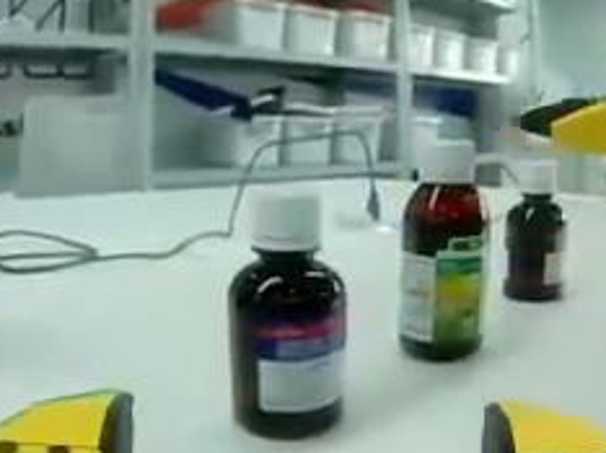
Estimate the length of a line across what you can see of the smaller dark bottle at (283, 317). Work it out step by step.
True size ≈ 4.7 cm
Edges: (231, 317), (345, 317)
Size in pixels = 345 - 231 = 114 px
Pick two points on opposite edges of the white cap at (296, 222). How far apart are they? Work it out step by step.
True size ≈ 2.7 cm
Edges: (255, 222), (319, 222)
Size in pixels = 319 - 255 = 64 px
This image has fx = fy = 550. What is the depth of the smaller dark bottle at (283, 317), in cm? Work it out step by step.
Depth = focal length * true size / size in pixels = 550 * 4.7 / 114 = 22.7 cm
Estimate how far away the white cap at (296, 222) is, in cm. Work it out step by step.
Depth = focal length * true size / size in pixels = 550 * 2.7 / 64 = 23.2 cm
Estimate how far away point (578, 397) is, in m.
0.234
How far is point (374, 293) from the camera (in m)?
0.431
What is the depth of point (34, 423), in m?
0.095
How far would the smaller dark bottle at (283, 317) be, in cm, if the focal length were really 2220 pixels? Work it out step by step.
Depth = focal length * true size / size in pixels = 2220 * 4.7 / 114 = 91.5 cm
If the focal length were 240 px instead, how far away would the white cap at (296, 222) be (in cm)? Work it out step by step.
Depth = focal length * true size / size in pixels = 240 * 2.7 / 64 = 10.1 cm
